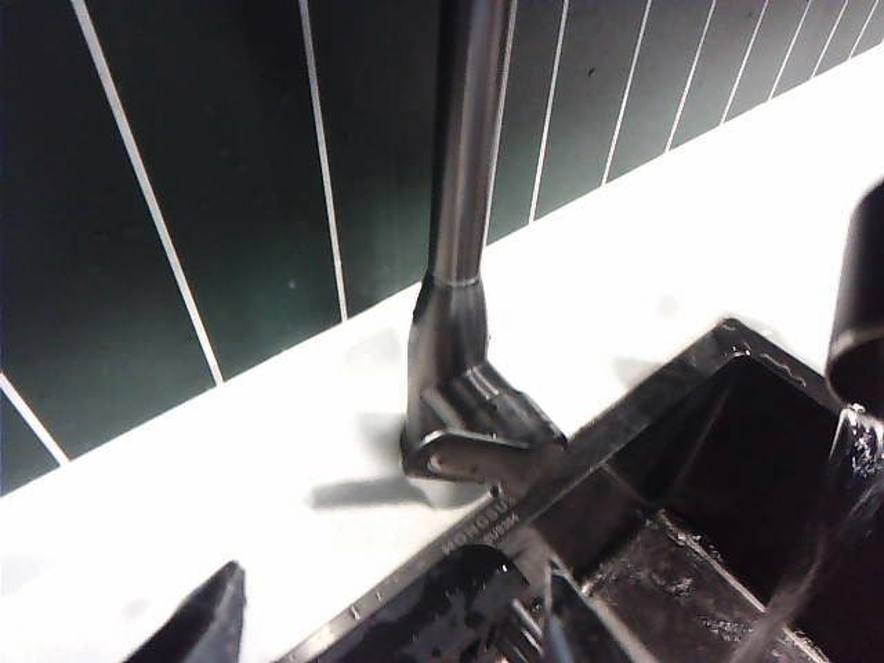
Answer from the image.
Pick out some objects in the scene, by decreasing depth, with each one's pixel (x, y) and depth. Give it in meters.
black sink: [678, 511]; 0.557 m
black faucet: [464, 421]; 0.299 m

